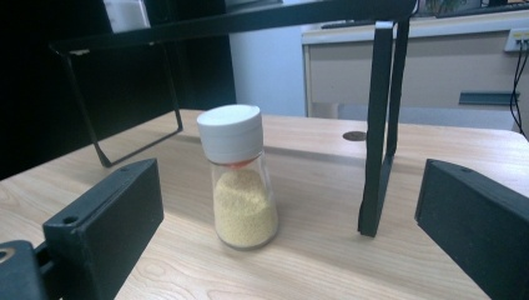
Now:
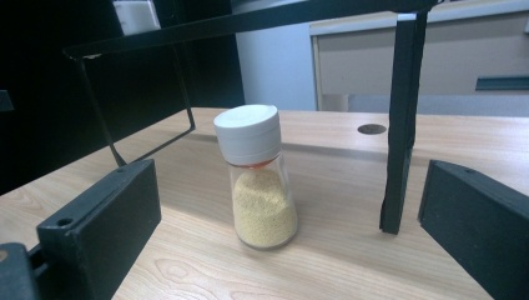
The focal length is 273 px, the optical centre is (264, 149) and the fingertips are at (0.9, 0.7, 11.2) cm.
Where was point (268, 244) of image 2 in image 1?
[248, 244]
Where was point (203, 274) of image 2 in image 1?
[182, 273]
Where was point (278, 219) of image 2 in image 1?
[258, 219]
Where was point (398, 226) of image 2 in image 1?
[376, 229]
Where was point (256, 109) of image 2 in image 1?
[240, 108]
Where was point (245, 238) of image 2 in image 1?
[224, 237]
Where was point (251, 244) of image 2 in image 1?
[230, 243]
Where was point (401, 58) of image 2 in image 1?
[379, 64]
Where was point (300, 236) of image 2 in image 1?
[280, 237]
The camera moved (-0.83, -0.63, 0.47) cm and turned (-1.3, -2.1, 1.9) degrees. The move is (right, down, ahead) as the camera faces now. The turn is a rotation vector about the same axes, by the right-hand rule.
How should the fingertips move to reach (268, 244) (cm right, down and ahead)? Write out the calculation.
Match in image 1: (248, 244)
Lens distortion: small
With the camera's turn undone = (248, 244) rotated by (1.3, 2.1, -1.9) degrees = (261, 237)
Shift in x = 261 - 268 = -7 px, too small to triangulate
Depth ≈ 30.8 cm
Right of the camera = (x - centre x) · depth / focal length = (268 - 264) · 30.8 / 273 = 0.5 cm
Down from the camera = (y - centre y) · depth / focal length = (244 - 149) · 30.8 / 273 = 10.7 cm
Offset = (right, down, depth) - fingertips = (0.5, 10.7, 30.8) - (0.9, 0.7, 11.2) = (-0.4, 10.0, 19.6) cm
Would the fingertips close on that exact spot? no
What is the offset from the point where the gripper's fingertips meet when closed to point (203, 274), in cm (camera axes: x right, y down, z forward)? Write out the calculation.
Match in image 1: (182, 273)
Lens distortion: small
With the camera's turn undone = (182, 273) rotated by (1.3, 2.1, -1.9) degrees = (198, 267)
Shift in y = 267 - 274 = -7 px, too small to triangulate
Depth ≈ 30.3 cm
Right of the camera = (x - centre x) · depth / focal length = (203 - 264) · 30.3 / 273 = -6.8 cm
Down from the camera = (y - centre y) · depth / focal length = (274 - 149) · 30.3 / 273 = 13.9 cm
Offset = (right, down, depth) - fingertips = (-6.8, 13.9, 30.3) - (0.9, 0.7, 11.2) = (-7.7, 13.2, 19.1) cm
Would the fingertips close on that exact spot? no
